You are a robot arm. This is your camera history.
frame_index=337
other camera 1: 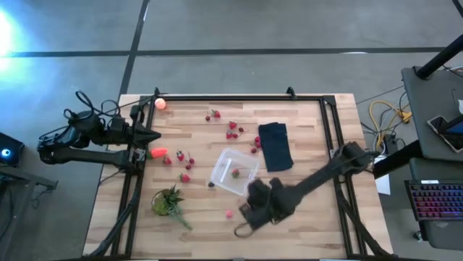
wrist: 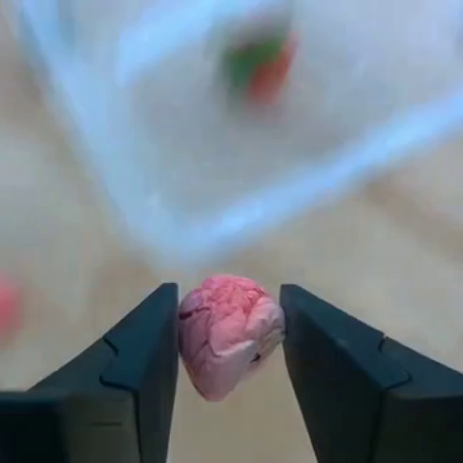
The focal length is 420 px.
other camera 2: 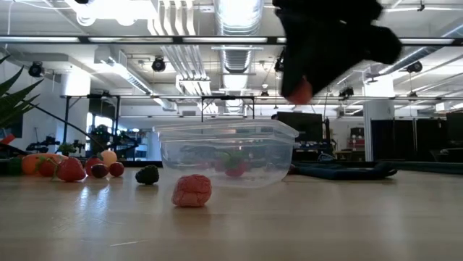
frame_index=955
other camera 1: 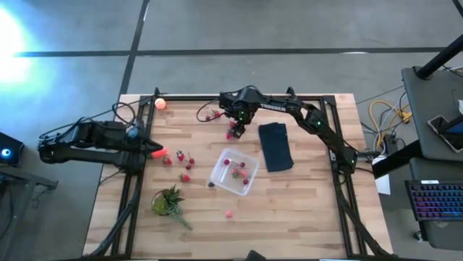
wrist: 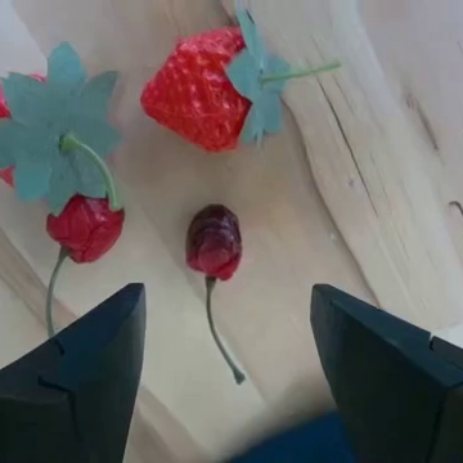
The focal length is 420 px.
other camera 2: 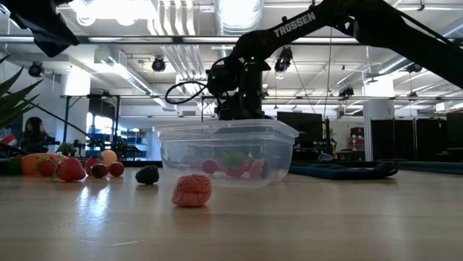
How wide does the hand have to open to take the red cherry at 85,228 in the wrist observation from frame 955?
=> It measures about 1.8 centimeters.
